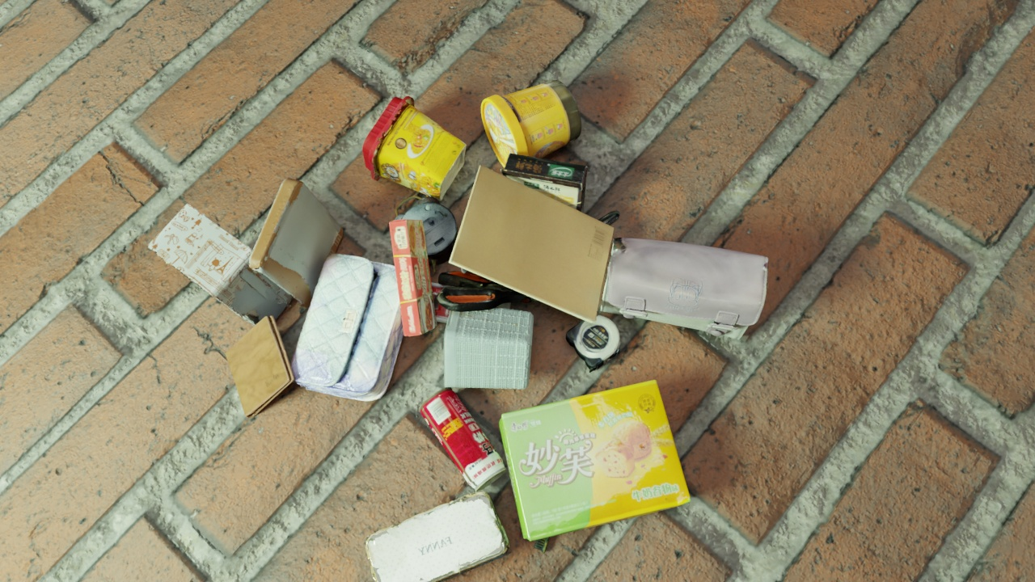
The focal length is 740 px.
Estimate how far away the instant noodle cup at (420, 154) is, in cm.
109.2
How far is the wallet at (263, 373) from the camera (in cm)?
100.9
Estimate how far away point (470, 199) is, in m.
1.074
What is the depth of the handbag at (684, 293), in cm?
97.7
